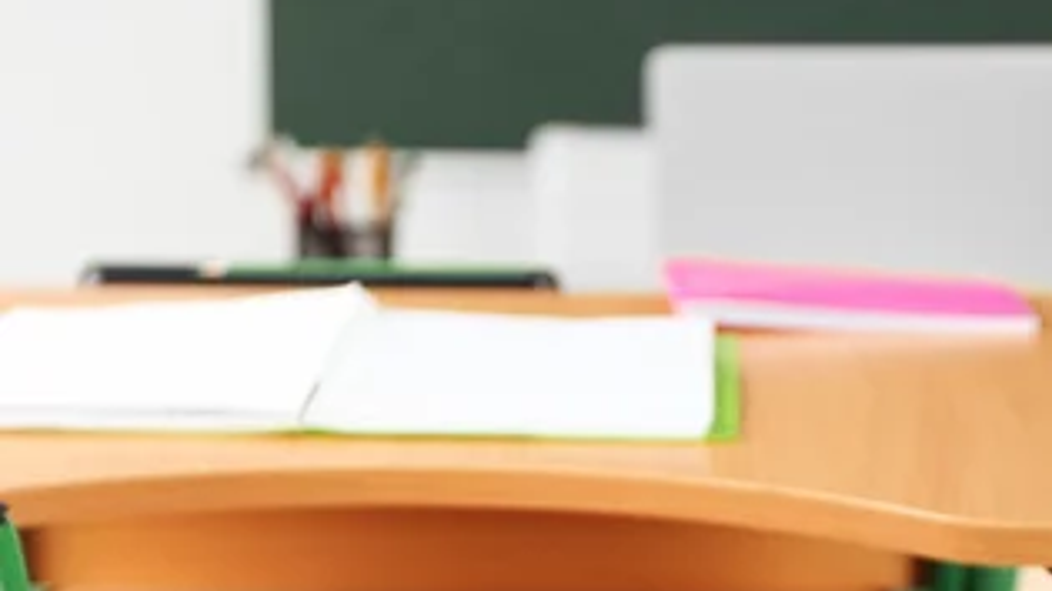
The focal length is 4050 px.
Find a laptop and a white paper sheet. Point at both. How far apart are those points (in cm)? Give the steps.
Laptop: at (906, 158), depth ≈ 285.6 cm
White paper sheet: at (522, 378), depth ≈ 172.7 cm
Difference across the image ≈ 35.9 cm
Depth difference = 285.6 - 172.7 = 112.9 cm
Straight-line distance = √(difference across the image² + depth difference²) = √(35.9² + 112.9²) = 118.5 cm
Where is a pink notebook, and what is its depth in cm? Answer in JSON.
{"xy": [843, 298], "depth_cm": 203.0}
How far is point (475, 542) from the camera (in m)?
1.98
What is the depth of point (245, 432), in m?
1.64
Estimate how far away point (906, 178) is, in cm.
286.2
